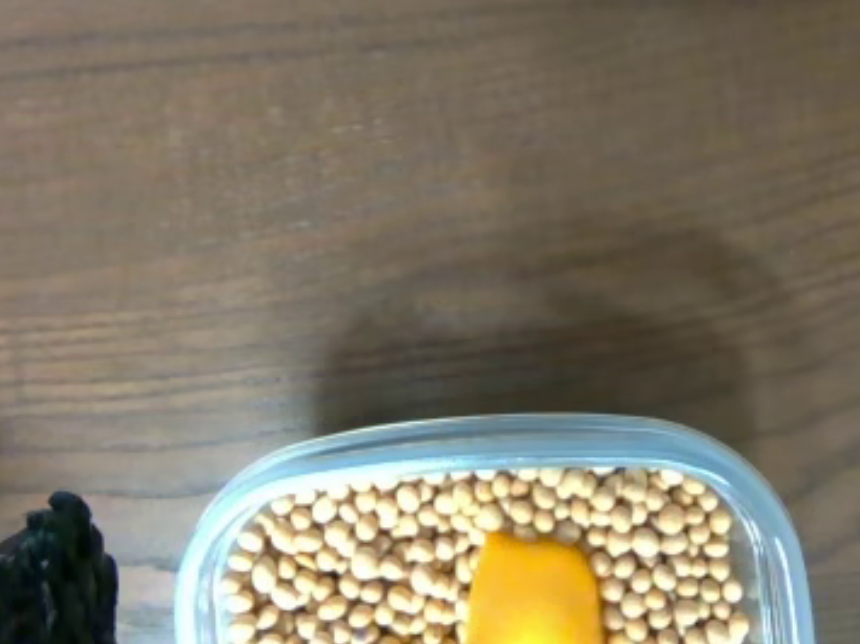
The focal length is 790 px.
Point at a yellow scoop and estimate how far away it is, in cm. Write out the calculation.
Position in the image: (536, 630)
Endpoints: (468, 620), (599, 620)
Span in pixels = 599 - 468 = 131 px
True span: about 3.3 cm
Depth = focal length * true span / span in pixels = 790 * 3.3 / 131 = 19.9 cm
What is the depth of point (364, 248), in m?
0.27
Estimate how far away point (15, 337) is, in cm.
27.7
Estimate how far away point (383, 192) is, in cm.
26.8
